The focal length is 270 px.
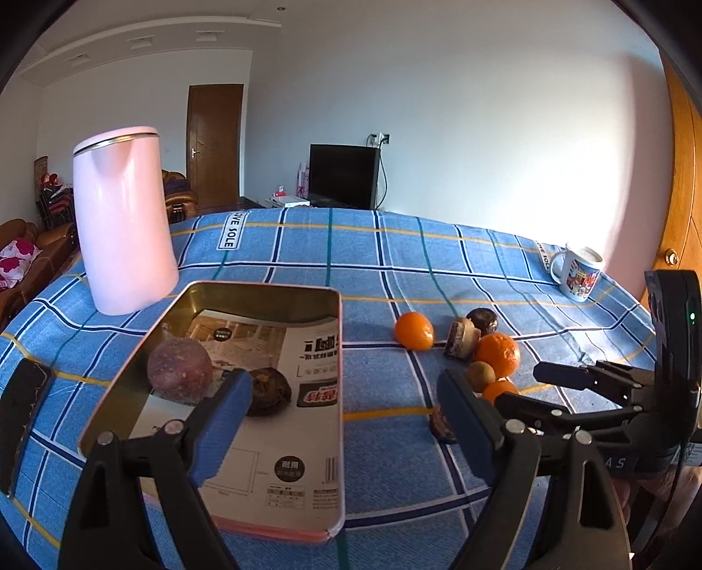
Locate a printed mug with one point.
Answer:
(578, 272)

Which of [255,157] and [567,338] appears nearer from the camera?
[567,338]

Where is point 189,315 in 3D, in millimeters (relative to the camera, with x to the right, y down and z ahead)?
(-152, 15, 234)

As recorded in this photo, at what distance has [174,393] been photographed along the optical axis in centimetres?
14.8

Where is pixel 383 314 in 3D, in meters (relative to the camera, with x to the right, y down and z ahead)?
(0.044, 0.016, 0.295)

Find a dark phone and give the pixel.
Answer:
(22, 407)

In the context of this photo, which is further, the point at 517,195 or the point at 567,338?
the point at 517,195

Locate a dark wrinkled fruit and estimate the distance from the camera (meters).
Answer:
(269,391), 0.168 meters

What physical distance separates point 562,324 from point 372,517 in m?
0.372

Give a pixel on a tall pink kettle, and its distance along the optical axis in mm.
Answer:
(123, 223), 212 mm

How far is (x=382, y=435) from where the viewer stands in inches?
6.64

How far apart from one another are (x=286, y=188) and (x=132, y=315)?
2.899 m

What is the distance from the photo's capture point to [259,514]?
11.0 centimetres

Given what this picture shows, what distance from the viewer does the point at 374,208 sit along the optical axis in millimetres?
1668

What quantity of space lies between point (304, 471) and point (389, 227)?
383mm

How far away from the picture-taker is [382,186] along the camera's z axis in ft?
5.503

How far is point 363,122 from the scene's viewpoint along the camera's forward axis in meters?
1.644

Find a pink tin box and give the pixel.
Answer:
(338, 421)

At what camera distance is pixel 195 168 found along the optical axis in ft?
10.974

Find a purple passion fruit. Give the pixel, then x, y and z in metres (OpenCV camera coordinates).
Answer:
(180,371), at (-0.108, 0.047, 0.149)

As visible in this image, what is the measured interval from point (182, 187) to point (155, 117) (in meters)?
1.382

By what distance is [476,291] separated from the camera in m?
0.367

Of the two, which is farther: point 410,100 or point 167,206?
point 167,206
